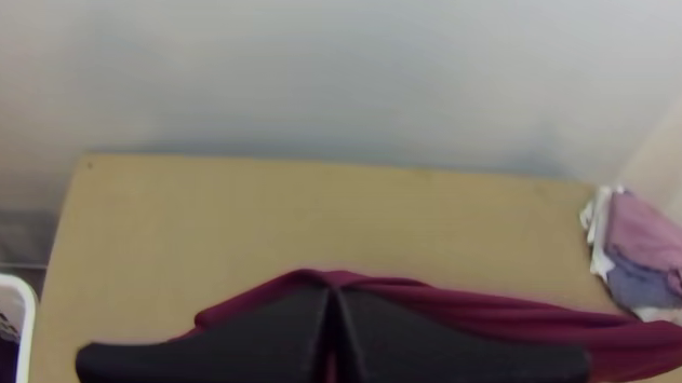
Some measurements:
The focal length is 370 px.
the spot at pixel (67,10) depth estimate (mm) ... 351
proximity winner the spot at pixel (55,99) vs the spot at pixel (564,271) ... spot at pixel (55,99)
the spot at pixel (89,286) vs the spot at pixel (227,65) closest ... spot at pixel (89,286)
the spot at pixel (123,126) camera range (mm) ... 513
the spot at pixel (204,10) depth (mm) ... 420
